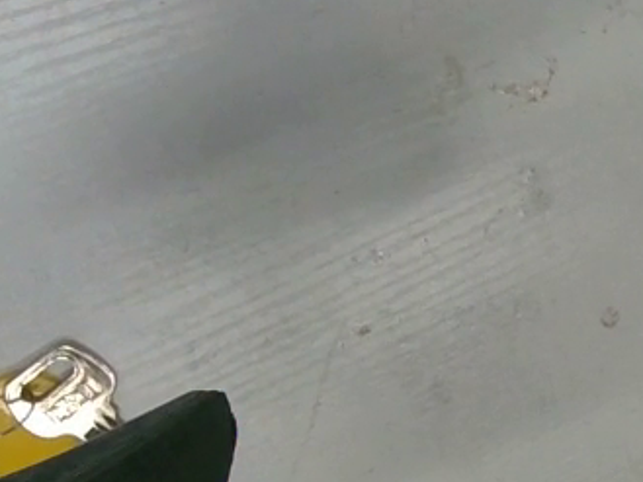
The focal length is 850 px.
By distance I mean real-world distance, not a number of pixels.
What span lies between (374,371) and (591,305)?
0.069 metres

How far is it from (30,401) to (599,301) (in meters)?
0.162

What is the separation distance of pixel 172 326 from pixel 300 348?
34mm

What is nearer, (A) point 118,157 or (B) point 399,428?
(A) point 118,157

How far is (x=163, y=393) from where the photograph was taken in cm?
24.7

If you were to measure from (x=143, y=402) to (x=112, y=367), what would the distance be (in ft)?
0.043

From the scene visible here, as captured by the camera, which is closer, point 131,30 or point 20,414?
point 131,30

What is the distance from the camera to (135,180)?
0.754 feet

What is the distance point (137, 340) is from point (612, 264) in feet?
0.450

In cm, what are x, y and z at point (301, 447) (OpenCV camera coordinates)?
(-0.5, 6.2, 25.5)

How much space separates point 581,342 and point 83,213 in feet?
0.475

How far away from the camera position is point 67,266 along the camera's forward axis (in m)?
0.235

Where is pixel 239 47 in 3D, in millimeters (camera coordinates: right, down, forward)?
(-19, -47, 222)

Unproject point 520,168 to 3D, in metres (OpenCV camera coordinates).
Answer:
(0.056, -0.021, 0.236)

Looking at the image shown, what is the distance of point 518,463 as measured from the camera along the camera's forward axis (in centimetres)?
26.3

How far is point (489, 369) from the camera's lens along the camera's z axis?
25.3cm

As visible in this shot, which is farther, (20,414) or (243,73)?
(20,414)

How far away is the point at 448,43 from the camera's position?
225 millimetres

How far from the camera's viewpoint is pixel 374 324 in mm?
246

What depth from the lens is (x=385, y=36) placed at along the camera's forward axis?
224mm

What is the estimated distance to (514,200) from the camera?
238 mm
